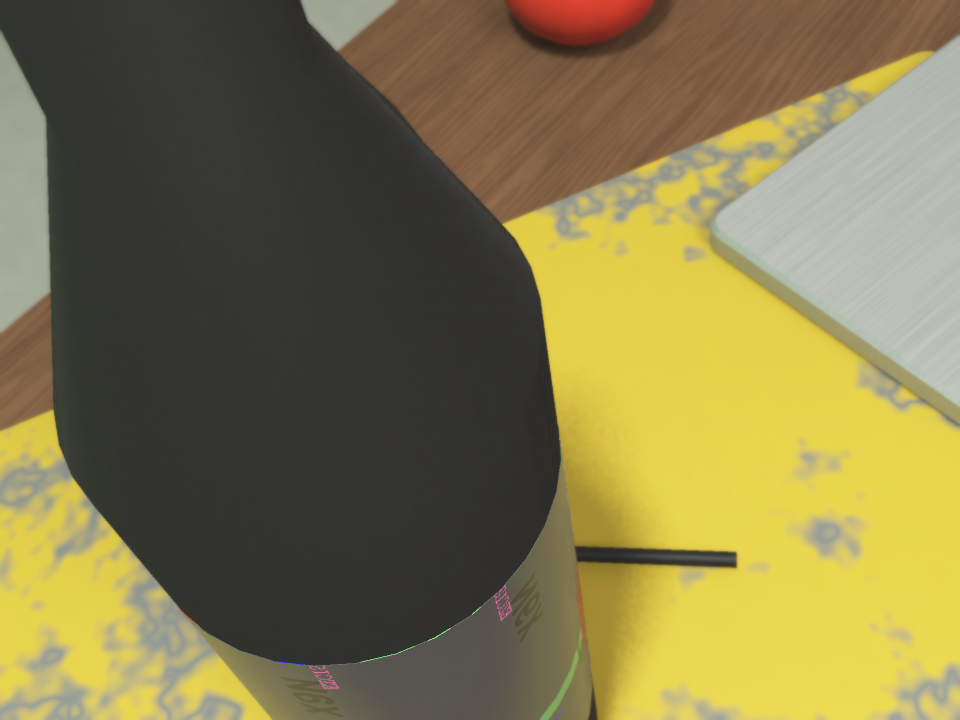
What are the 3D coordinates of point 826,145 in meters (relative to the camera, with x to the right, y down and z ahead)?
(0.133, -0.082, 0.420)

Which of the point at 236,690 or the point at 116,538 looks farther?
the point at 116,538

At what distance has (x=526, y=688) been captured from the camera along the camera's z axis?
212 mm

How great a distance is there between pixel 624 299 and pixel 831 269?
0.07 metres

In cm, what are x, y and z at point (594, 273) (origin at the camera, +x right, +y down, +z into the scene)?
(4.3, -3.3, 41.3)

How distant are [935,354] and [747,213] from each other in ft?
0.28

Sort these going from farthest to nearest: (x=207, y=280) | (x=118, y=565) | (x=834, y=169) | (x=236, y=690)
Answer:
(x=834, y=169) → (x=118, y=565) → (x=236, y=690) → (x=207, y=280)

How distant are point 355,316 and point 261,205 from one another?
0.060 ft

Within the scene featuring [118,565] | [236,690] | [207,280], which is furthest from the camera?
[118,565]

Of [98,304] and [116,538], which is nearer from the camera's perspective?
[98,304]

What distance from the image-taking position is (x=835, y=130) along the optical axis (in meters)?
0.42

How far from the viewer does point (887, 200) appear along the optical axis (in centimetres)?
39.9

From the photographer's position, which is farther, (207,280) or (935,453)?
(935,453)

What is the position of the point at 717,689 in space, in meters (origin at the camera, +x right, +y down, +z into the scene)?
(0.068, 0.094, 0.313)

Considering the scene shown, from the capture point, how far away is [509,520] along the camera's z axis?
0.548 ft

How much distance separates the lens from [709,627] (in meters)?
0.32

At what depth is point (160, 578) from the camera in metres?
0.17

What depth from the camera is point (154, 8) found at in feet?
0.34

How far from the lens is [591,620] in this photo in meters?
0.33

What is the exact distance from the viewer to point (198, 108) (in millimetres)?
114

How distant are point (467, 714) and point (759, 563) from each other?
159 mm

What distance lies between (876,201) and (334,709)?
0.29 meters
